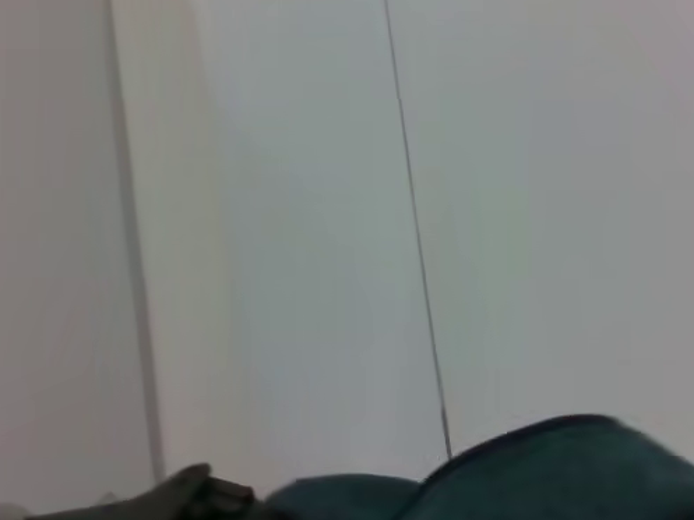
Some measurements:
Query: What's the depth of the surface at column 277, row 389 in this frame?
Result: Approximately 3.3 ft
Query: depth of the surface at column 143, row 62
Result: Approximately 4.2 ft
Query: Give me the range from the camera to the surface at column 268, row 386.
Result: Approximately 3.4 ft
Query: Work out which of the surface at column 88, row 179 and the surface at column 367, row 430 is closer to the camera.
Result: The surface at column 367, row 430
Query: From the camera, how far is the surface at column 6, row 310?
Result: Approximately 4.4 ft
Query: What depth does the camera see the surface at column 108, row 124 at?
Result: Approximately 4.6 ft
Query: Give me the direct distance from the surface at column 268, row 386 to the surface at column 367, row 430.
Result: Approximately 0.7 ft
